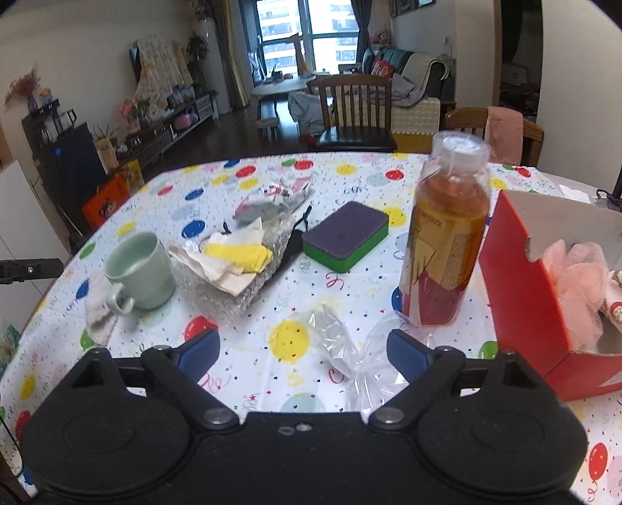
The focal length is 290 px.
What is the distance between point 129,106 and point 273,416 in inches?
135.45

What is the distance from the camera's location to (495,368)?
75 mm

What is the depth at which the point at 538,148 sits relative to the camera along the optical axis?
0.757 metres

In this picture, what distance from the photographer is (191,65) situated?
127.10 inches

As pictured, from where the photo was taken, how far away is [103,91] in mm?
1992

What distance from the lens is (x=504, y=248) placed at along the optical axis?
0.812ft

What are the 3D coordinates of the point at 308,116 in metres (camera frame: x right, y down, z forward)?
(0.023, -1.245, 2.217)

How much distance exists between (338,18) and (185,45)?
2305 millimetres

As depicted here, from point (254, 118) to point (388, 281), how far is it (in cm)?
385.4

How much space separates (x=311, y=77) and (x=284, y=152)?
5.630 ft

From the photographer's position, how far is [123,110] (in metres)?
2.299

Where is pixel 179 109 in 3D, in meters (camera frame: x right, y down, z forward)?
(-1.566, -1.914, 2.963)

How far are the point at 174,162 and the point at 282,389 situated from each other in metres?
3.142

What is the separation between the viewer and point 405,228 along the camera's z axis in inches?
15.13

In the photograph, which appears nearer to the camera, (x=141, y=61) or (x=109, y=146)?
(x=109, y=146)

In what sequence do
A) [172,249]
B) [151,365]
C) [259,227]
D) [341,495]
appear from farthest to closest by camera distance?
1. [259,227]
2. [172,249]
3. [151,365]
4. [341,495]

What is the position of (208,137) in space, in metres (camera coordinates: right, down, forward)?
(-1.214, -1.589, 3.227)

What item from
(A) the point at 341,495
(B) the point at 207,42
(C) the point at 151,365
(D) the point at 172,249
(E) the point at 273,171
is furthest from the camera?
(B) the point at 207,42

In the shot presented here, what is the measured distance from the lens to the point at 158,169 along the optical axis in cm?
266.5

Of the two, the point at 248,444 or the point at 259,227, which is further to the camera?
the point at 259,227

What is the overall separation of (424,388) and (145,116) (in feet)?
11.588

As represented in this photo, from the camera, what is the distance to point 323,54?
12.011ft

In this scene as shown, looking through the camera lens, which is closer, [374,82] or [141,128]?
[374,82]
